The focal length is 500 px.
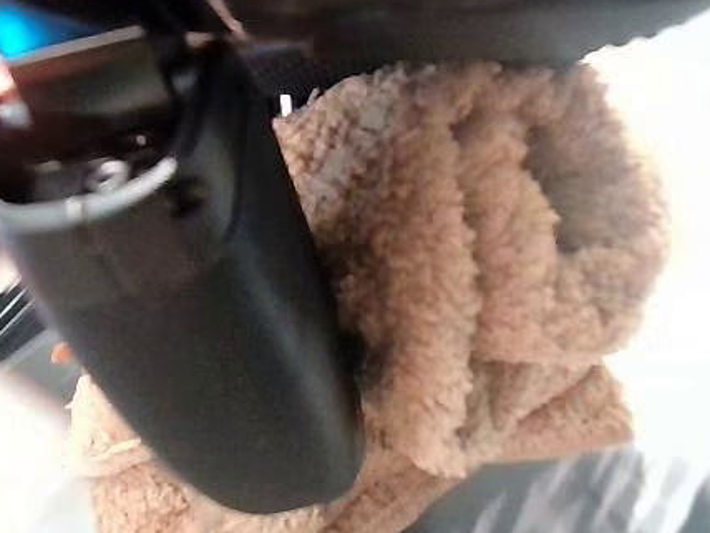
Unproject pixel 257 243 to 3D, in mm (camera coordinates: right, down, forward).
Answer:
(-13, -3, 66)

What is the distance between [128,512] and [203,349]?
6.0cm

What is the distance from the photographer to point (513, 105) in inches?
3.01

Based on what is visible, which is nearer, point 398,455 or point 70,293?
point 70,293

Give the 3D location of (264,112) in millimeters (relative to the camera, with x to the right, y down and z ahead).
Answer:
(-13, -21, 68)

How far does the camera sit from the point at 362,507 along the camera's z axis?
112mm

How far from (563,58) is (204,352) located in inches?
2.57

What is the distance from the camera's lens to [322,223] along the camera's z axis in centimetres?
8.7

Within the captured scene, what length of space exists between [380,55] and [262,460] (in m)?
0.065

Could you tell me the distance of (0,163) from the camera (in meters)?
0.060

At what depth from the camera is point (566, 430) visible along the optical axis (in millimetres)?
105

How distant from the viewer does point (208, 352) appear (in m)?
0.069

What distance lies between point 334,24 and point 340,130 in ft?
0.079

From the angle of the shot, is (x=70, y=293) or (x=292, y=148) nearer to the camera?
(x=70, y=293)

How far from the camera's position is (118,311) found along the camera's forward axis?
0.063m

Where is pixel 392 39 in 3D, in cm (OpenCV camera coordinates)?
(0.5, -2.9, 6.3)

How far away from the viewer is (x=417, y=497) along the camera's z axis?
11.6 cm

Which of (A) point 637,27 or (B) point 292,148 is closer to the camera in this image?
(A) point 637,27

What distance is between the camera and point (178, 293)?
0.062m

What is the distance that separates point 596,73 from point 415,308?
0.152ft

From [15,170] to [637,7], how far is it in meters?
0.078
